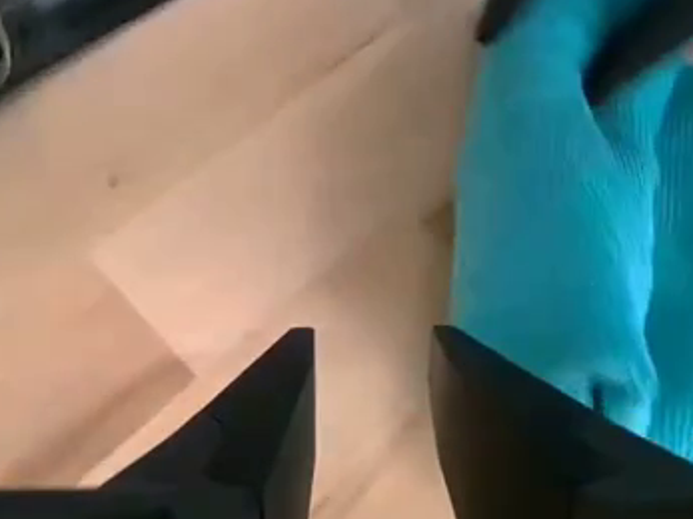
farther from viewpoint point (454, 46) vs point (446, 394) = point (454, 46)
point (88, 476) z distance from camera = 13.6 cm
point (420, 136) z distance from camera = 18.6 cm
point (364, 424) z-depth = 15.1 cm
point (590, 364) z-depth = 13.3 cm
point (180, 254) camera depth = 15.9 cm
